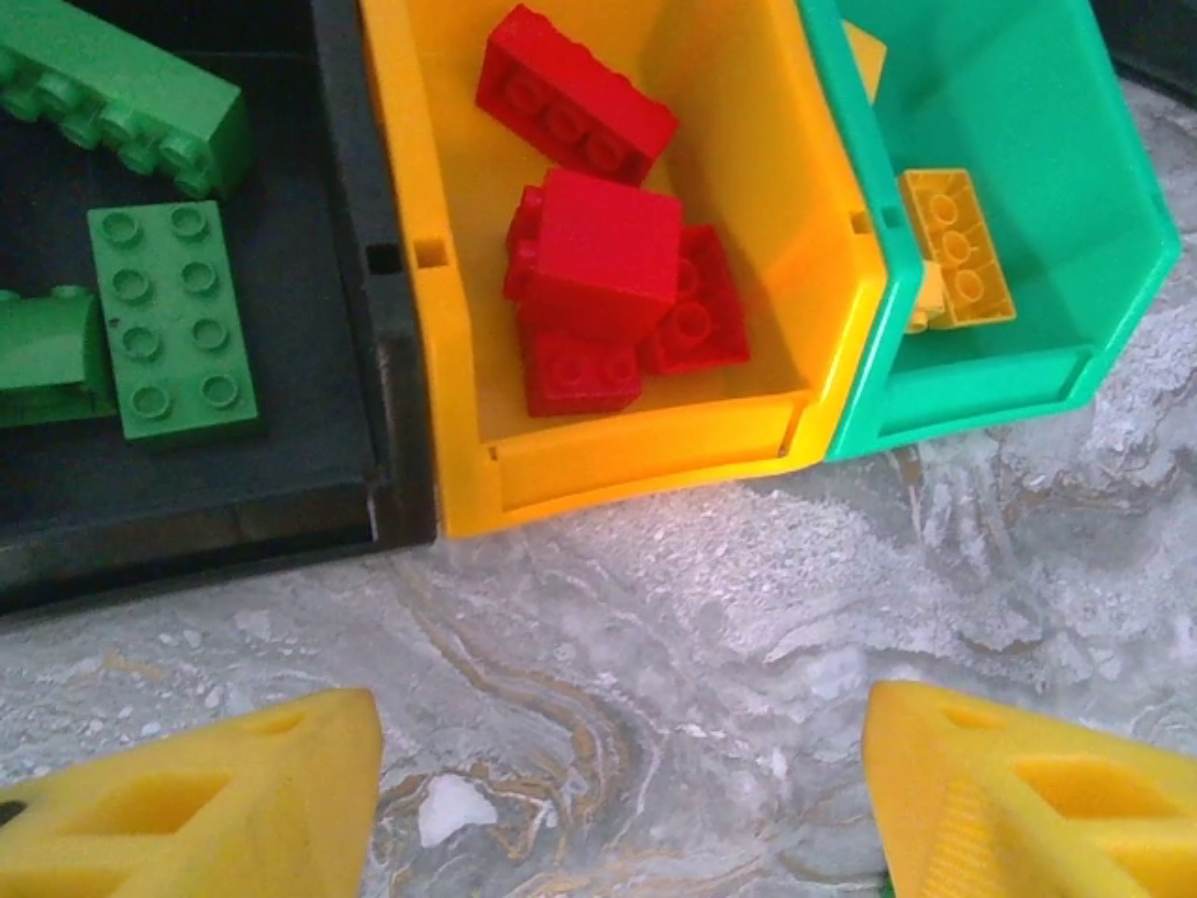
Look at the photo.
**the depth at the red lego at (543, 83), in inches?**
9.1 inches

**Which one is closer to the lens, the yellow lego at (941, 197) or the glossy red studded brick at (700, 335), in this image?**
the glossy red studded brick

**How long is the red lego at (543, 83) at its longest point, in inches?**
2.5 inches

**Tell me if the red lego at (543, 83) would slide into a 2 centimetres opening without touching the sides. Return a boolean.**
false

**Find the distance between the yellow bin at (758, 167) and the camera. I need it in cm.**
22.3 centimetres

